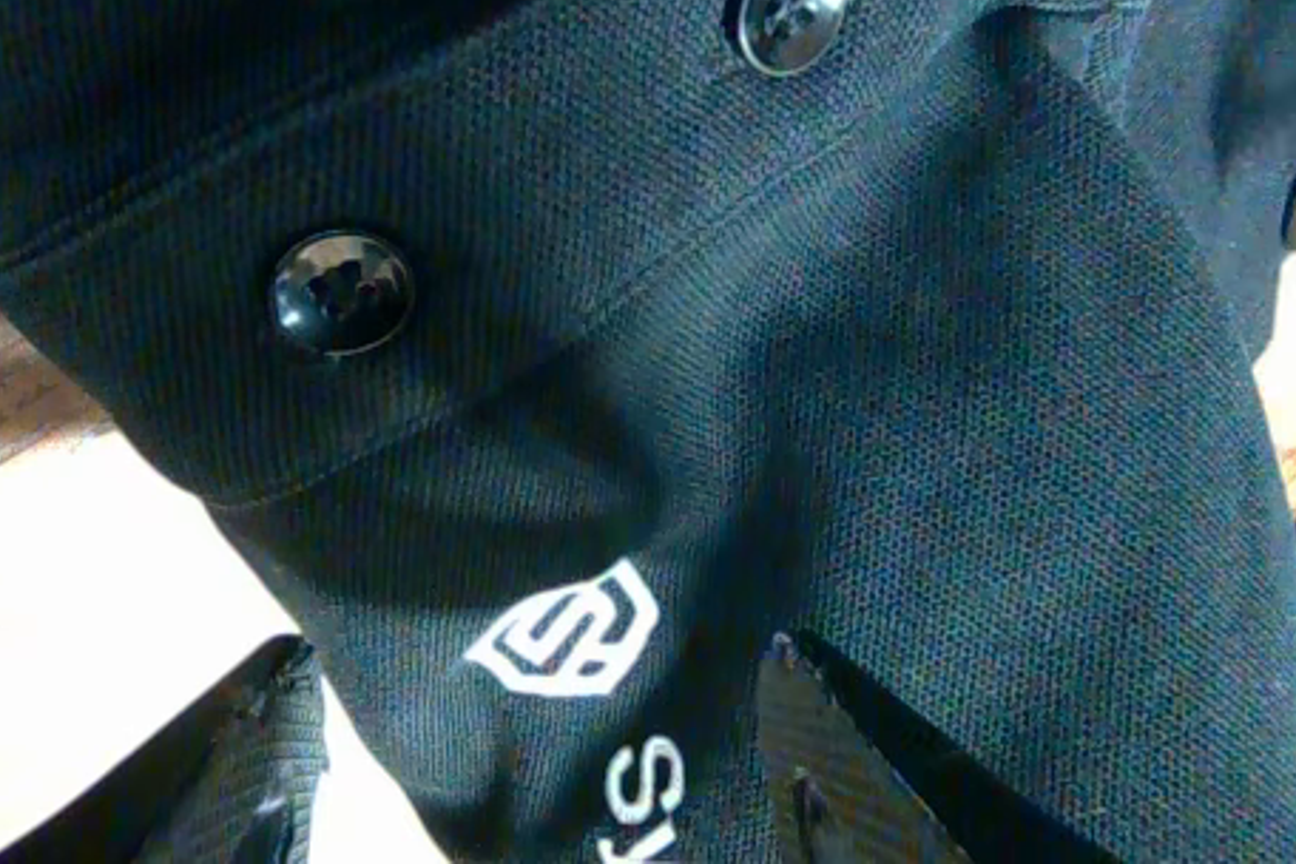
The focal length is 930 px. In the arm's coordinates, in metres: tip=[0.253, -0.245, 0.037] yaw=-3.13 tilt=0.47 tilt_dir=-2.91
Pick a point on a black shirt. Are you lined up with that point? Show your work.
Black shirt: at (936, 410)
Going straight down, the gripper lands at: (513, 652)
Error right in the image ≈ 0.047 m
Error up in the image ≈ 0.023 m
Image right, in the arm's axes = (cos(yaw), sin(yaw)) = (cos(-3.13), sin(-3.13)) = (-1.000, -0.012)
Image up, in the arm's axes = (-sin(yaw), cos(yaw)) = (0.012, -1.000)
Move = error right × image right + error up × image up = 0.047 × (-1.000, -0.012) + 0.023 × (0.012, -1.000) = (-0.047, -0.024) m
Target = tip + move = (0.253, -0.245) + (-0.047, -0.024) = (0.206, -0.269) m
Length of the move = √((-0.047)² + (-0.024)²) = 0.053 m
Lined up (within 0.02 m)? 0.053 ≥ 0.02, so no
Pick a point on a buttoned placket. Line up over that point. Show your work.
Buttoned placket: at (478, 211)
Going straight down, the gripper lands at: (513, 652)
Error right in the image ≈ -0.004 m
Error up in the image ≈ 0.049 m
Image right, in the arm's axes = (cos(yaw), sin(yaw)) = (cos(-3.13), sin(-3.13)) = (-1.000, -0.012)
Image up, in the arm's axes = (-sin(yaw), cos(yaw)) = (0.012, -1.000)
Move = error right × image right + error up × image up = -0.004 × (-1.000, -0.012) + 0.049 × (0.012, -1.000) = (0.005, -0.049) m
Target = tip + move = (0.253, -0.245) + (0.005, -0.049) = (0.258, -0.294) m
Length of the move = √(0.005² + (-0.049)²) = 0.049 m
Lined up before the move (within 0.02 m)? 0.049 ≥ 0.02, so no
